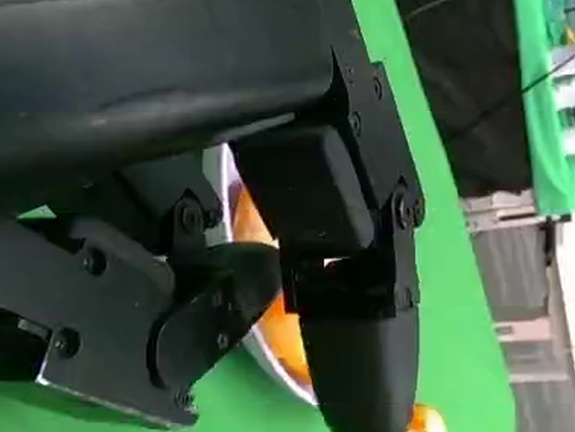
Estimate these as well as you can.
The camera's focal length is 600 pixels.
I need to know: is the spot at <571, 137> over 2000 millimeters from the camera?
no
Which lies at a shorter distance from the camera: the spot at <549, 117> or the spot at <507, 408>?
the spot at <507, 408>
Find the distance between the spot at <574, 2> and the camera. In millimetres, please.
1357 millimeters
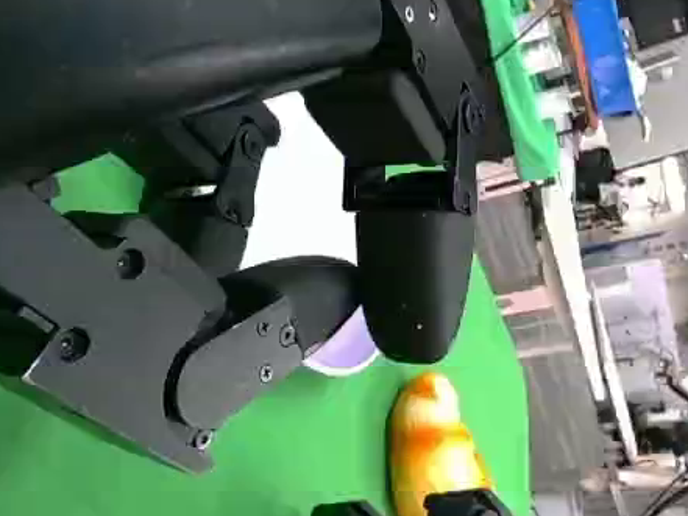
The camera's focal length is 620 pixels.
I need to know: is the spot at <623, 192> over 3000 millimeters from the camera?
yes
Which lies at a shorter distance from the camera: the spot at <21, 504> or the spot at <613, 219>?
the spot at <21, 504>
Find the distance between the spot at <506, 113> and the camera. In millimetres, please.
1061 millimeters
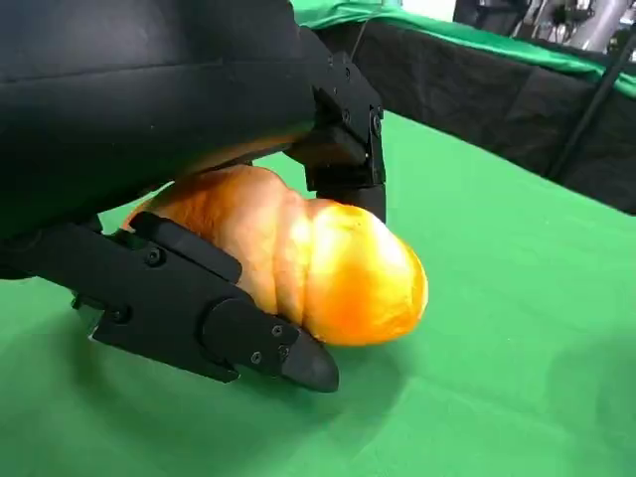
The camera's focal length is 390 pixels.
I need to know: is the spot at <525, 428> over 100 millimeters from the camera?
yes
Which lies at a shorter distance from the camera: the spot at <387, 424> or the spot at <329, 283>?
the spot at <329, 283>
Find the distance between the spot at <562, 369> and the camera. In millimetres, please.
183 millimeters
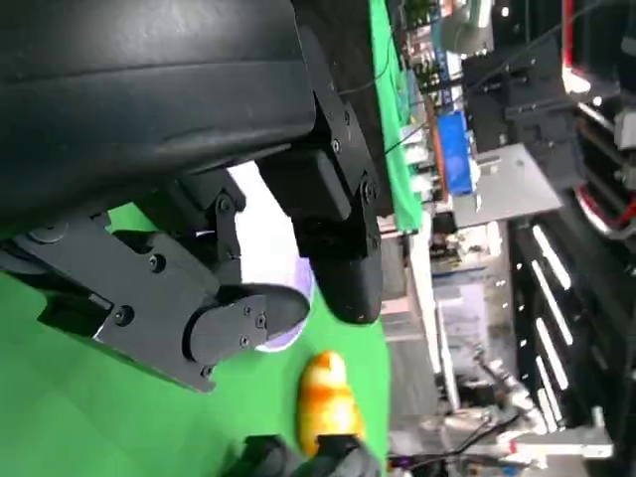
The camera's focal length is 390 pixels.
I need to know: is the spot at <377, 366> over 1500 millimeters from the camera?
no
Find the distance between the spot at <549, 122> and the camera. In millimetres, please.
2194 millimeters
